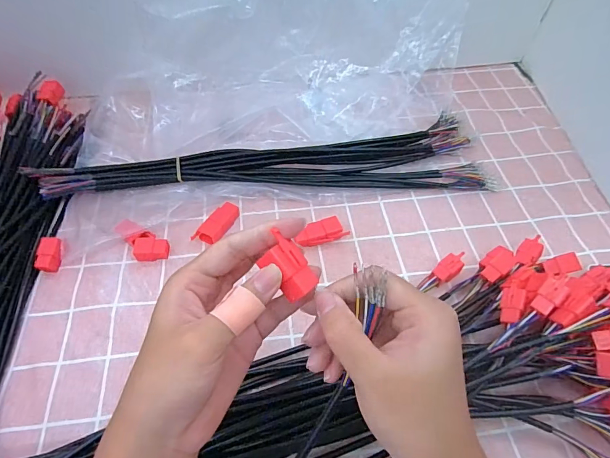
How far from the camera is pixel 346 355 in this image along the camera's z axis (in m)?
0.181

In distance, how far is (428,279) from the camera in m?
0.362

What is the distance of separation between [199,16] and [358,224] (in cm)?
29.8

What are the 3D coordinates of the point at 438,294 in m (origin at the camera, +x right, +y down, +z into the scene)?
(0.125, 0.062, 0.355)

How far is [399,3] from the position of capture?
18.16 inches

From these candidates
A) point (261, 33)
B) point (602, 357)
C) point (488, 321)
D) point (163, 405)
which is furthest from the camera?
point (261, 33)

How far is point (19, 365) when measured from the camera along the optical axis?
319 millimetres

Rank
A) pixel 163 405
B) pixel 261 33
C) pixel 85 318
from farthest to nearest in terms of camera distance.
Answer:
pixel 261 33, pixel 85 318, pixel 163 405

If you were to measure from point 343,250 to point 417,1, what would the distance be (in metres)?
0.326

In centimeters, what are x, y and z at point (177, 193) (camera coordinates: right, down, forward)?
(-14.1, -3.9, 41.9)

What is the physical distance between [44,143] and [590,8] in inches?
27.61

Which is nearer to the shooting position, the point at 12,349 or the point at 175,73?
the point at 12,349

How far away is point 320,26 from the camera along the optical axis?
0.475m

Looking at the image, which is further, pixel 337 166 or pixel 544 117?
pixel 544 117

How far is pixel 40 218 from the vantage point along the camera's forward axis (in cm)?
39.1

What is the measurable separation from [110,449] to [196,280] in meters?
0.089

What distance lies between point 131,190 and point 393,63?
33.3cm

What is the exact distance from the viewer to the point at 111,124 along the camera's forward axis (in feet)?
1.500

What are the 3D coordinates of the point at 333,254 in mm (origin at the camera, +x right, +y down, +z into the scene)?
(30, 27, 394)

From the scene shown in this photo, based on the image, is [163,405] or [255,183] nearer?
[163,405]

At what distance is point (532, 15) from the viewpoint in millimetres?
556

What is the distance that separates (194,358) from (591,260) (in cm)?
40.5

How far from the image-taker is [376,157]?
459 mm
